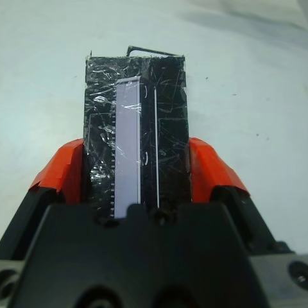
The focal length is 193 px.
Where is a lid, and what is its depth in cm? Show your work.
Location: (136, 115)
Opposite edges: (83, 137), (188, 137)
Apparent size = 188 − 83 = 105 px
True size ≈ 6.2 cm
Distance from the camera = focal length × true size / apparent size = 193 × 6.2 / 105 = 11.4 cm
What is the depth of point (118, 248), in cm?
4.9
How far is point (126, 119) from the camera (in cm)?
11.5
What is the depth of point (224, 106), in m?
0.181
